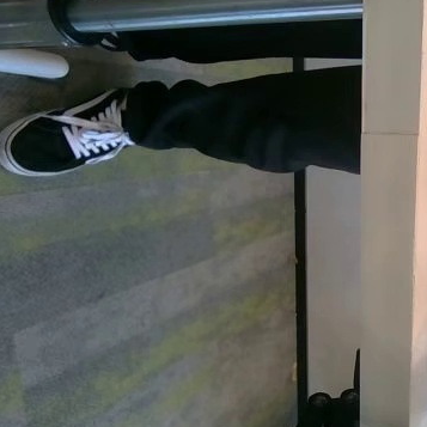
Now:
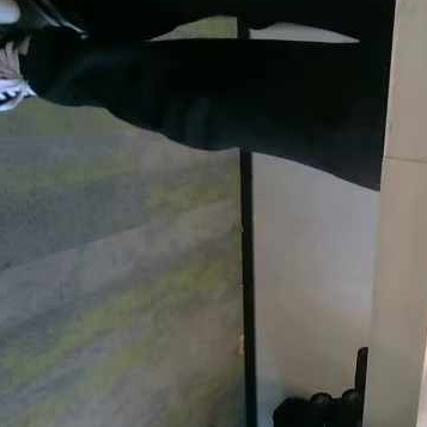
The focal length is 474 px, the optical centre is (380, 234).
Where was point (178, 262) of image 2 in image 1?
[240, 292]
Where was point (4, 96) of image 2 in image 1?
[107, 147]
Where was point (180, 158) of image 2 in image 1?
[243, 195]
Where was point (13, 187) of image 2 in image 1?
[108, 225]
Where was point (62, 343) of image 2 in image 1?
[142, 368]
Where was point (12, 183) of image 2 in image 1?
[107, 222]
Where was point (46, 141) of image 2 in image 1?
[134, 184]
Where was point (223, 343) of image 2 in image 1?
[278, 370]
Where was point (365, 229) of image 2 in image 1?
hidden
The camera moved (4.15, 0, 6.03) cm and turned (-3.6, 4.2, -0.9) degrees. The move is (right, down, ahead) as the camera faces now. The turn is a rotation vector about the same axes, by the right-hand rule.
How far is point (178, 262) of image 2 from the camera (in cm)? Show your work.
In image 1: (240, 292)
Lens distortion: small
With the camera's turn undone = (240, 292) rotated by (3.6, -4.2, 0.9) degrees = (202, 260)
Shift in x = 202 - 178 = 24 px
Pixels from centre = 202 - 380 = -178 px
Depth = (focal length × move right - pixels from centre × move ahead) / shift = (474 × 4.15 - (-178) × 6.03) / 24 = (1967.1 - (-1073.34)) / 24 = 3040.44 / 24 = 126.7 cm
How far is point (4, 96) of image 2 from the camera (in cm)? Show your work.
In image 1: (107, 147)
Lens distortion: too large to triangulate
Estimated depth ≈ 71.5 cm
